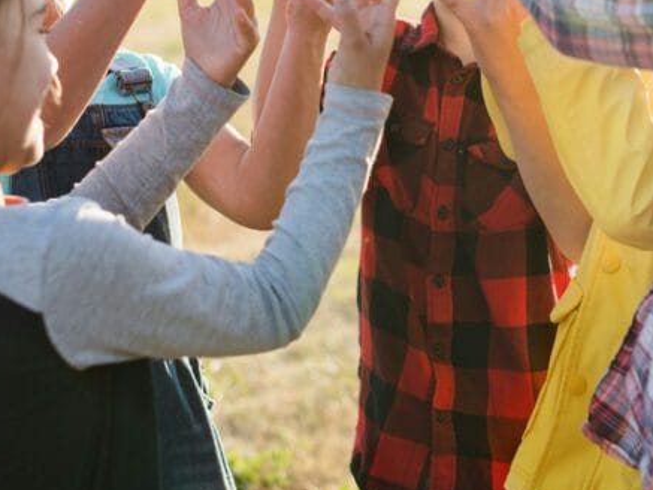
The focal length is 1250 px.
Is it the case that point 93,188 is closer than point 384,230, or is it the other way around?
point 93,188

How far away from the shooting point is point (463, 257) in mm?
2622

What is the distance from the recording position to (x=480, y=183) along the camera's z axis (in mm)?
2615

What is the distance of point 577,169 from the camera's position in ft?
6.78

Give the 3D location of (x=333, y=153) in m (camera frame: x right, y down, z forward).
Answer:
(0.01, -0.14, 1.95)

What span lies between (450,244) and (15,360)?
113 cm

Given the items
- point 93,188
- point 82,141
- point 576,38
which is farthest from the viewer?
point 82,141

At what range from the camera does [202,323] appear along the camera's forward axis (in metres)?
1.73

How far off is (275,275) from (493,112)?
77 centimetres

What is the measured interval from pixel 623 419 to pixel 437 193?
0.77 m

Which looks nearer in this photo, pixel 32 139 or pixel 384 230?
pixel 32 139

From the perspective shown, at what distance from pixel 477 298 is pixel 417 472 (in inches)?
15.2

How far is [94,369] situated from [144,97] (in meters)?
1.06

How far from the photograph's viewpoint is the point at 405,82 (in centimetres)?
270

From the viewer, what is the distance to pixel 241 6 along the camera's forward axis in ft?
7.59

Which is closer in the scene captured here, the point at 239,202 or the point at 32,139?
the point at 32,139

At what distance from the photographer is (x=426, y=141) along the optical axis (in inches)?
105

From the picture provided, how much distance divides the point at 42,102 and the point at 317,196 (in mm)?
425

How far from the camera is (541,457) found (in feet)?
7.87

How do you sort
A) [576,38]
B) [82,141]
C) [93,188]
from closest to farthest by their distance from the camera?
[576,38] < [93,188] < [82,141]

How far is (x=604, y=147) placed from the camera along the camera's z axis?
2.03 meters

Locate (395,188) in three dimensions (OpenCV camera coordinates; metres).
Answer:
(0.15, -0.12, 2.71)

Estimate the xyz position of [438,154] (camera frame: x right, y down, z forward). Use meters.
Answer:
(0.24, -0.19, 2.64)
